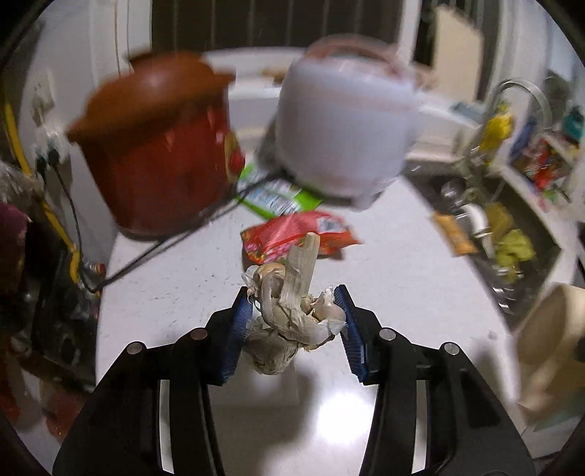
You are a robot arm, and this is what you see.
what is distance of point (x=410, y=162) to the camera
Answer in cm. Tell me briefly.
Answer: The depth at point (x=410, y=162) is 47.0 centimeters.
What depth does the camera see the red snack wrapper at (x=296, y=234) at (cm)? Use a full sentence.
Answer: Seen from the camera, the red snack wrapper at (x=296, y=234) lies at a depth of 24.7 centimeters.
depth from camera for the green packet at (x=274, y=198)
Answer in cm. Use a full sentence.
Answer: The green packet at (x=274, y=198) appears at a camera distance of 32.4 centimeters.
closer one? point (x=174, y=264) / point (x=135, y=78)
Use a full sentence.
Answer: In the comparison between point (x=174, y=264) and point (x=135, y=78), the closer to the camera is point (x=135, y=78).
